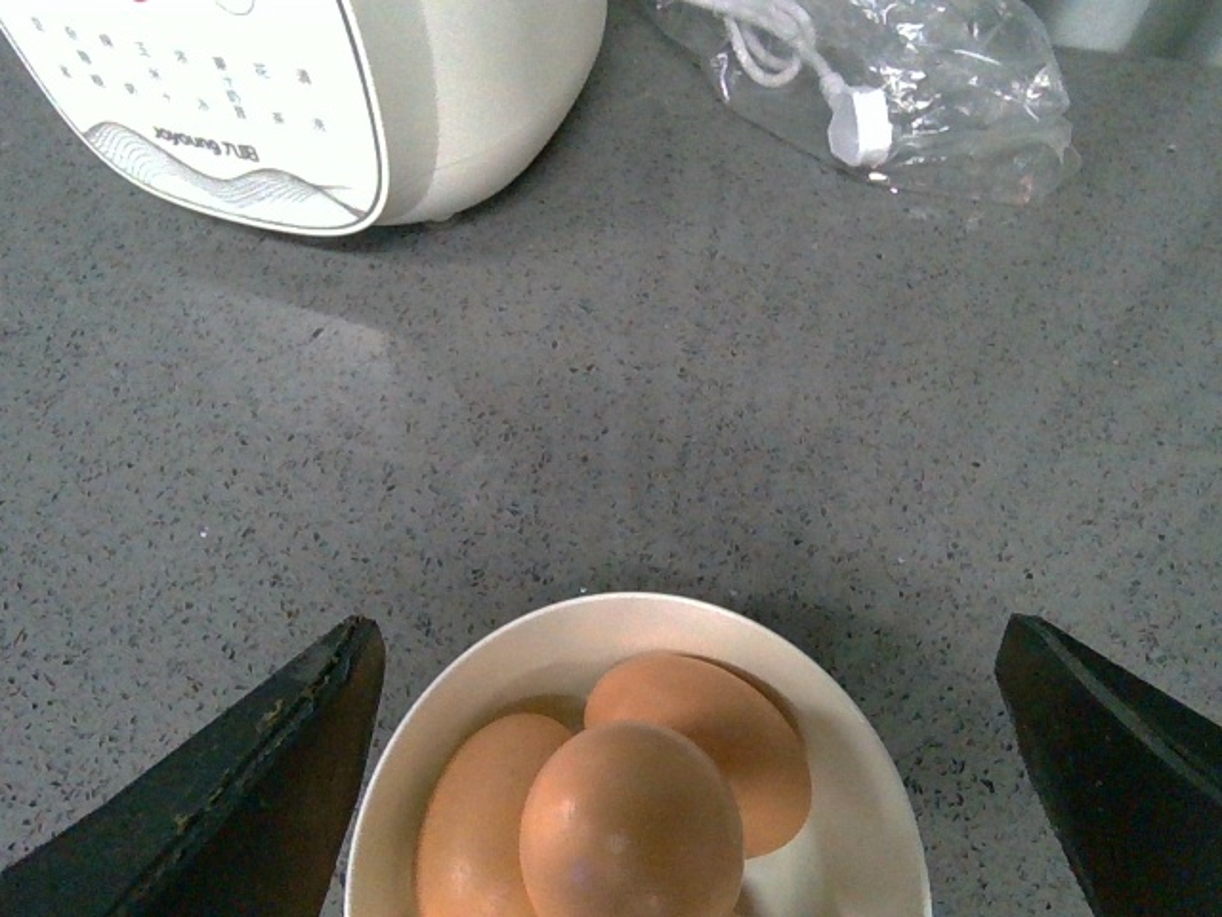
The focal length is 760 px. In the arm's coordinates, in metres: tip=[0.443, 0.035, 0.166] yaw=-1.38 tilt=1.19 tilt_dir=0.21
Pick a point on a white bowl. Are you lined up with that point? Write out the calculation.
White bowl: at (841, 726)
Where the gripper would land if it went straight down: (661, 740)
Gap right in the image ≈ 0.042 m
Gap up in the image ≈ 0.015 m
Image right, in the arm's axes = (cos(yaw), sin(yaw)) = (cos(-1.38), sin(-1.38)) = (0.190, -0.982)
Image up, in the arm's axes = (-sin(yaw), cos(yaw)) = (0.982, 0.190)
Move = gap right × image right + gap up × image up = 0.042 × (0.190, -0.982) + 0.015 × (0.982, 0.190) = (0.023, -0.038) m
Target = tip + move = (0.443, 0.035) + (0.023, -0.038) = (0.466, -0.003) m
Length of the move = √(0.023² + (-0.038)²) = 0.044 m
Lined up (within 0.02 m)? 0.044 ≥ 0.02, so no
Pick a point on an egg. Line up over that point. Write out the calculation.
Egg: at (631, 824)
Where the gripper would land if it went straight down: (661, 740)
Gap right in the image ≈ -0.006 m
Gap up in the image ≈ -0.014 m
Image right, in the arm's axes = (cos(yaw), sin(yaw)) = (cos(-1.38), sin(-1.38)) = (0.190, -0.982)
Image up, in the arm's axes = (-sin(yaw), cos(yaw)) = (0.982, 0.190)
Move = gap right × image right + gap up × image up = -0.006 × (0.190, -0.982) + (-0.014) × (0.982, 0.190) = (-0.015, 0.003) m
Target = tip + move = (0.443, 0.035) + (-0.015, 0.003) = (0.428, 0.038) m
Length of the move = √((-0.015)² + 0.003²) = 0.015 m
Lined up before the move (within 0.02 m)? 0.015 < 0.02, so yes
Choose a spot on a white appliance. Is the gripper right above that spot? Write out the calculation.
White appliance: at (289, 98)
Where the gripper would land if it went straight down: (661, 740)
Gap right in the image ≈ -0.117 m
Gap up in the image ≈ 0.202 m
Image right, in the arm's axes = (cos(yaw), sin(yaw)) = (cos(-1.38), sin(-1.38)) = (0.190, -0.982)
Image up, in the arm's axes = (-sin(yaw), cos(yaw)) = (0.982, 0.190)
Move = gap right × image right + gap up × image up = -0.117 × (0.190, -0.982) + 0.202 × (0.982, 0.190) = (0.176, 0.153) m
Target = tip + move = (0.443, 0.035) + (0.176, 0.153) = (0.619, 0.188) m
Length of the move = √(0.176² + 0.153²) = 0.233 m
Lined up (within 0.02 m)? 0.233 ≥ 0.02, so no
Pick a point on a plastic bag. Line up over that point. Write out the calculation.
Plastic bag: at (879, 86)
Where the gripper would land if it went straight down: (661, 740)
Gap right in the image ≈ 0.106 m
Gap up in the image ≈ 0.298 m
Image right, in the arm's axes = (cos(yaw), sin(yaw)) = (cos(-1.38), sin(-1.38)) = (0.190, -0.982)
Image up, in the arm's axes = (-sin(yaw), cos(yaw)) = (0.982, 0.190)
Move = gap right × image right + gap up × image up = 0.106 × (0.190, -0.982) + 0.298 × (0.982, 0.190) = (0.313, -0.047) m
Target = tip + move = (0.443, 0.035) + (0.313, -0.047) = (0.756, -0.012) m
Length of the move = √(0.313² + (-0.047)²) = 0.317 m
Lined up before the move (within 0.02 m)? 0.317 ≥ 0.02, so no
